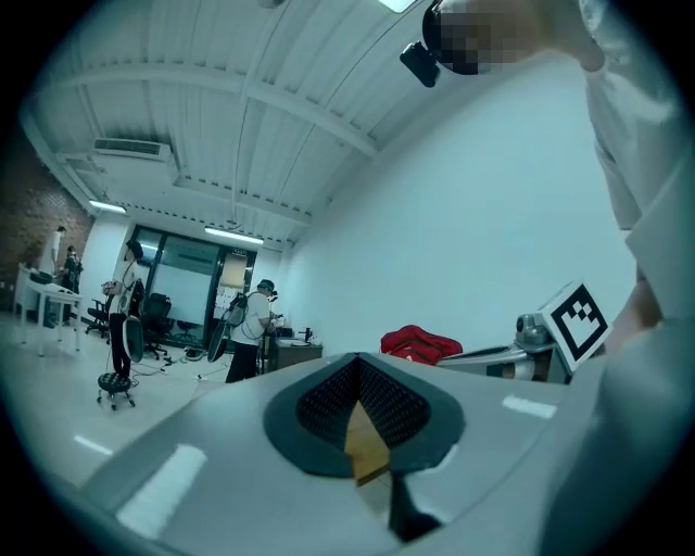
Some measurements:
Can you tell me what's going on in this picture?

A wide fisheye view shows dark gripper jaws over a pale surface in a white-walled room, with several people standing around working near desks and equipment.

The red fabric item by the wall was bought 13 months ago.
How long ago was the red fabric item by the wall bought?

13 months ago

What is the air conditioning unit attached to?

The air conditioning unit is mounted on the ceiling.

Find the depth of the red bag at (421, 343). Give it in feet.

2.2

